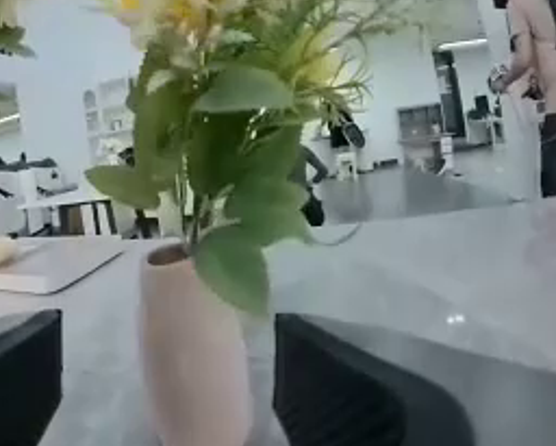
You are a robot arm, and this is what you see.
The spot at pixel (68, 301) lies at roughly 0.40 m from the camera.
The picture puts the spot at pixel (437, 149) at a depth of 5.83 m.
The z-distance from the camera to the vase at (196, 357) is 0.16 m.
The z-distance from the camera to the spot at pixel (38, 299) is 0.41 m.
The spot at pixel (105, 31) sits 3.17 m from the camera.
